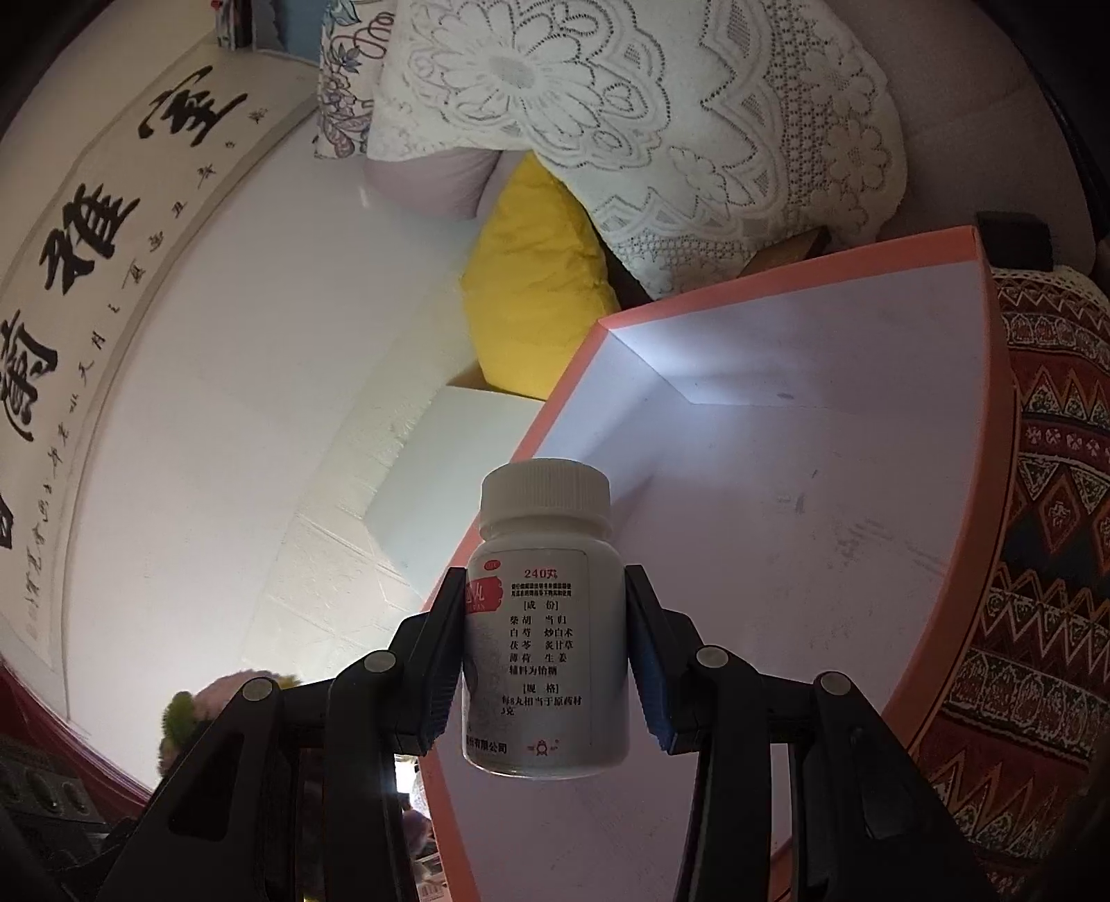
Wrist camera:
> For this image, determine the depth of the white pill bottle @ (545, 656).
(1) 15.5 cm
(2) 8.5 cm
2
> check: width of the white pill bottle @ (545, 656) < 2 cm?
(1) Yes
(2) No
2
